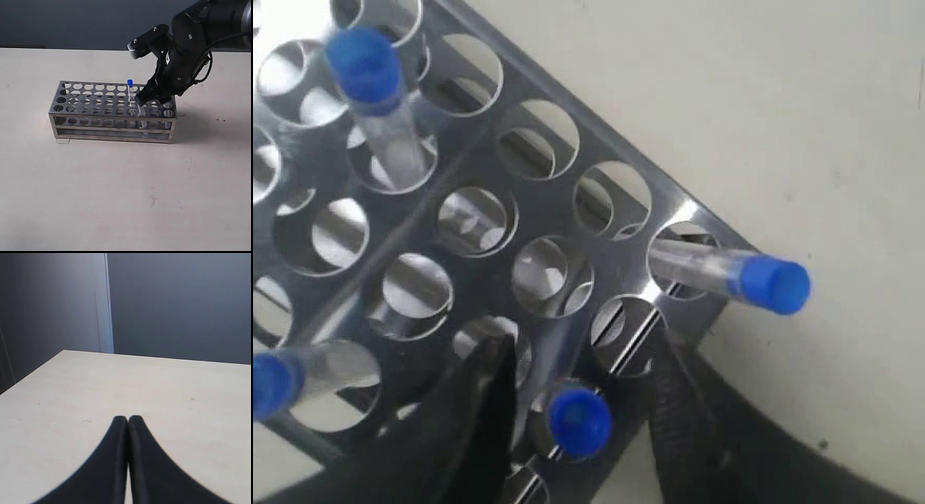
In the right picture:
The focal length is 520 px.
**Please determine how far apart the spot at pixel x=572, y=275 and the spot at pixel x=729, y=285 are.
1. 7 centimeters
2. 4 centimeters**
2

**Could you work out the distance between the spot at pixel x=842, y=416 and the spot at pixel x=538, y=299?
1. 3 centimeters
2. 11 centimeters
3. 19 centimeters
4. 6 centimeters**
3

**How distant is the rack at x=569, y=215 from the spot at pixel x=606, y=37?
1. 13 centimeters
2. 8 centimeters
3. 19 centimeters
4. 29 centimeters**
1

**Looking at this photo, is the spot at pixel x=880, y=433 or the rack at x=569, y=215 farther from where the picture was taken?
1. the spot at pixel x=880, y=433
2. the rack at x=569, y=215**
1

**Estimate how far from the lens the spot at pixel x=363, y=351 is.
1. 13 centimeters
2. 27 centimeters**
1

